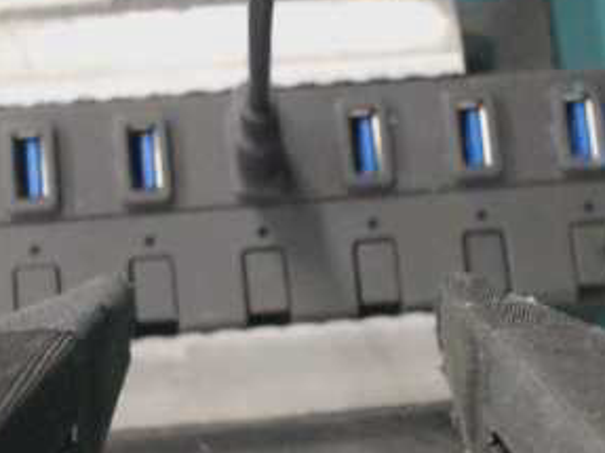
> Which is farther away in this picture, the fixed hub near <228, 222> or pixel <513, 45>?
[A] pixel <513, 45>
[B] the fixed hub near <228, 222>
A
